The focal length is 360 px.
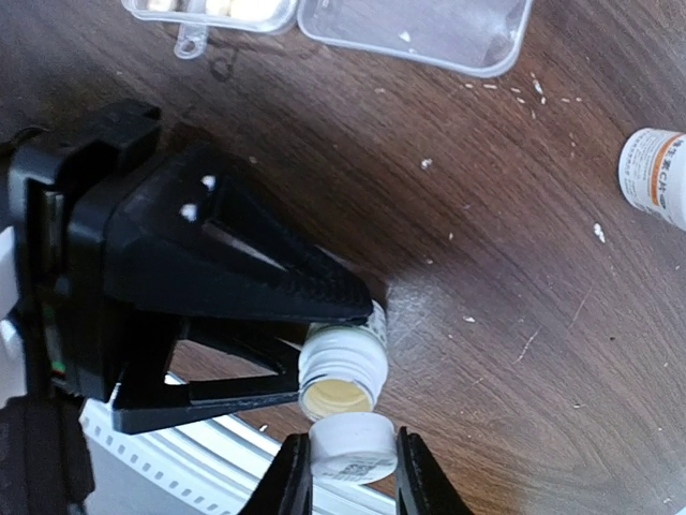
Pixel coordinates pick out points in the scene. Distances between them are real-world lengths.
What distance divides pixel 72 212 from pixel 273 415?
144 mm

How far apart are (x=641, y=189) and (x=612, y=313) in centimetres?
6.2

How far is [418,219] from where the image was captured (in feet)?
0.420

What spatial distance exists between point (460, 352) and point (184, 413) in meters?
0.111

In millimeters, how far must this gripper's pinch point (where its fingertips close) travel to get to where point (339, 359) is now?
27

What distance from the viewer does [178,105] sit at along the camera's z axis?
12.1 centimetres

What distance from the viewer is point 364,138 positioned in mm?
120

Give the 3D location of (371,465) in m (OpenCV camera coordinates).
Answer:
(0.006, 0.056, 0.086)

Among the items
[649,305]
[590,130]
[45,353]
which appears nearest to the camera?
[45,353]

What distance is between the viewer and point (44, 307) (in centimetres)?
6.9

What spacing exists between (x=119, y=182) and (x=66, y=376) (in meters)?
0.061

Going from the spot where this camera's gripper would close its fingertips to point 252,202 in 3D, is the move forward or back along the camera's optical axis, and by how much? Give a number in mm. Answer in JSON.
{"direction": "forward", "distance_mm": 22}

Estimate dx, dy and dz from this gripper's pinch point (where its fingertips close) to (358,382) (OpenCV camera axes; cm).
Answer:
(0.1, -1.8, 0.9)

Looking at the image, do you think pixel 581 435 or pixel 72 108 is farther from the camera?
pixel 581 435

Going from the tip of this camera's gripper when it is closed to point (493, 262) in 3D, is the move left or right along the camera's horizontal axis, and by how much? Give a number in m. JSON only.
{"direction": "right", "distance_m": 0.053}

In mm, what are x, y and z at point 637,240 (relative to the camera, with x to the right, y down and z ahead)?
(122, -6, 120)

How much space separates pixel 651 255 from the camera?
121mm

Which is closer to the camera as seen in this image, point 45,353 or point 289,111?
point 45,353

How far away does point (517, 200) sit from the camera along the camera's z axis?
0.399ft

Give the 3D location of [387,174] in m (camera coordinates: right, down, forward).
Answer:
(0.014, -0.028, 0.124)

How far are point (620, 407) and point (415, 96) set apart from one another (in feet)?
0.633

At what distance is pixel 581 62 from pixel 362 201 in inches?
3.86

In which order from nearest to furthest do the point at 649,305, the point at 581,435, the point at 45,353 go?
the point at 45,353 < the point at 649,305 < the point at 581,435

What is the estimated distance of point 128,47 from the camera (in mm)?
113

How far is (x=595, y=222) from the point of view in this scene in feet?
0.395

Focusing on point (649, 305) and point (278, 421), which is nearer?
point (649, 305)

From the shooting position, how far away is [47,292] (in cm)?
6.7
